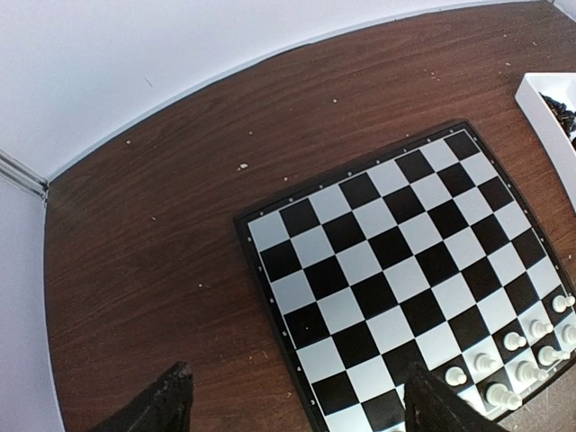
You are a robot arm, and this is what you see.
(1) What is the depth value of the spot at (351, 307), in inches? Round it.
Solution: 10 inches
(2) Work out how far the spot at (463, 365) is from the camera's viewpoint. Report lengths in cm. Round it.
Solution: 21 centimeters
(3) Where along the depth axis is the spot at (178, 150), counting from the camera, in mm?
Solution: 374 millimeters
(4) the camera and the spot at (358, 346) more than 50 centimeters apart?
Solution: no
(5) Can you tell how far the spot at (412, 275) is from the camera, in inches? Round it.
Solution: 10 inches
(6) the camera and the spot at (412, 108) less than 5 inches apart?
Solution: no
